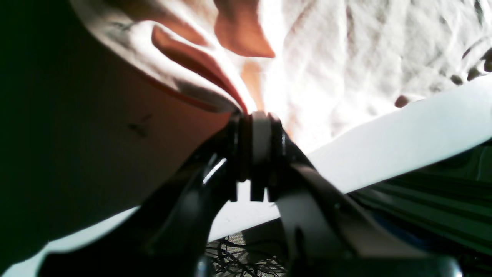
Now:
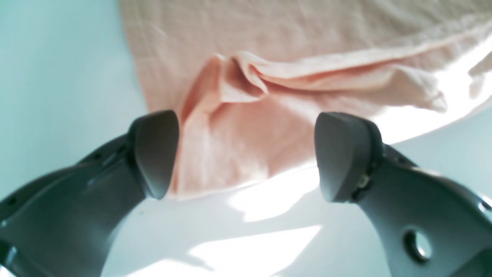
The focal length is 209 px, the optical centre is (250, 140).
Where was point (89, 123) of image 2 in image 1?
out of view
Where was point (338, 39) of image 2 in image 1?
out of view
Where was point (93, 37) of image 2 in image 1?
out of view
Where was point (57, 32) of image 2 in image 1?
out of view
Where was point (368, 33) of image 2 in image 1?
out of view
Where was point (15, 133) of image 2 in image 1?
out of view
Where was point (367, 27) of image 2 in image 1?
out of view
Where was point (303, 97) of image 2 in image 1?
out of view
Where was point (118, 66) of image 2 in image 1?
out of view
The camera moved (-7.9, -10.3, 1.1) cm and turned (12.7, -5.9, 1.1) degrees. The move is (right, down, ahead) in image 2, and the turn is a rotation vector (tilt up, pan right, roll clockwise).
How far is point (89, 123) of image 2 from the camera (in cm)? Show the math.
Same point in image 1: out of view, so can't triangulate
Estimated depth ≈ 20.7 cm
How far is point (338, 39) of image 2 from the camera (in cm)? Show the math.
Same point in image 1: out of view, so can't triangulate
Estimated depth ≈ 20.5 cm
